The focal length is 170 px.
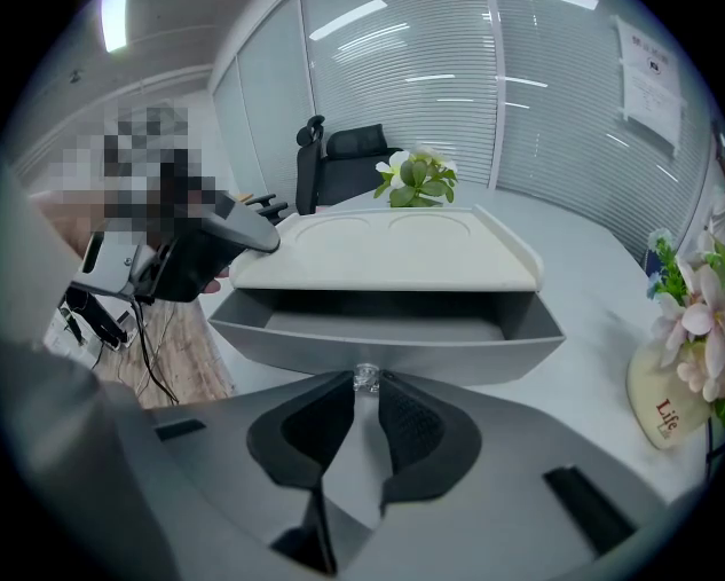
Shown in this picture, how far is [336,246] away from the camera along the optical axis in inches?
5.88

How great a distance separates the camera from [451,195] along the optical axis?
217mm

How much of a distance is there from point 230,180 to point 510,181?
3548 millimetres

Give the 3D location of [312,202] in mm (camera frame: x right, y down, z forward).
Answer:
(-304, -528, 950)

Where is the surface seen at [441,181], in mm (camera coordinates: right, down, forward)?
(102, -142, 191)

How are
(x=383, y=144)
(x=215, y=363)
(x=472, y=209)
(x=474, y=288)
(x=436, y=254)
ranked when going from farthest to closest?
(x=383, y=144), (x=472, y=209), (x=215, y=363), (x=436, y=254), (x=474, y=288)

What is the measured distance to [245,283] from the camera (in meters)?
0.130

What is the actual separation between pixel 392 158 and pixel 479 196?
48.4 cm

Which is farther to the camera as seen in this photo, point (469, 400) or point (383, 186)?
point (383, 186)

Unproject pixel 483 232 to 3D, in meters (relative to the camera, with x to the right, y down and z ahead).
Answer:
(0.118, -0.057, 0.143)

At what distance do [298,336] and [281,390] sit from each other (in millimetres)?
38

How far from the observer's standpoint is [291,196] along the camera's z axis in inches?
61.34

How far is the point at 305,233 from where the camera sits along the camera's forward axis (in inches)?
7.24

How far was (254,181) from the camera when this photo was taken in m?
1.826

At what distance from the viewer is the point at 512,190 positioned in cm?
56.3

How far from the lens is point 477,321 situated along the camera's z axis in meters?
0.144

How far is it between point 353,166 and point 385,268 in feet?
3.165

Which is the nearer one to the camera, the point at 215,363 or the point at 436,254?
the point at 436,254

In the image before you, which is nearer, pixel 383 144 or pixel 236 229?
pixel 236 229

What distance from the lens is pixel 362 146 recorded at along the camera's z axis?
75.2 centimetres

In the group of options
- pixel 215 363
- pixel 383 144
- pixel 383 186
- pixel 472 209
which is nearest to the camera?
pixel 215 363

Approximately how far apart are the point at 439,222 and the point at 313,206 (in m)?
0.991

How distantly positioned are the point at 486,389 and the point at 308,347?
0.482 ft
